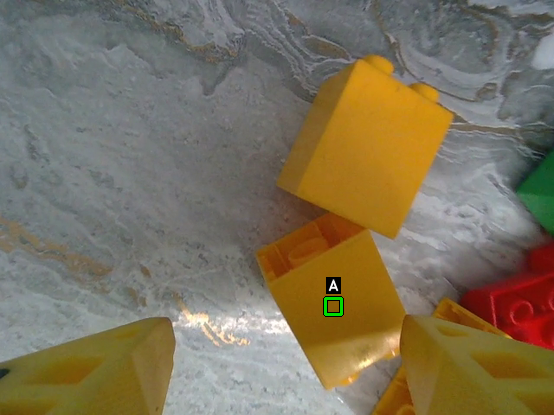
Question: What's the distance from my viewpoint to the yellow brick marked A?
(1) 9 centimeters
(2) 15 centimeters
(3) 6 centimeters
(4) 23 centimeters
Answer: (1) 9 centimeters

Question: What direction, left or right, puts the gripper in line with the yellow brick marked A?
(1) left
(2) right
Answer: (2) right

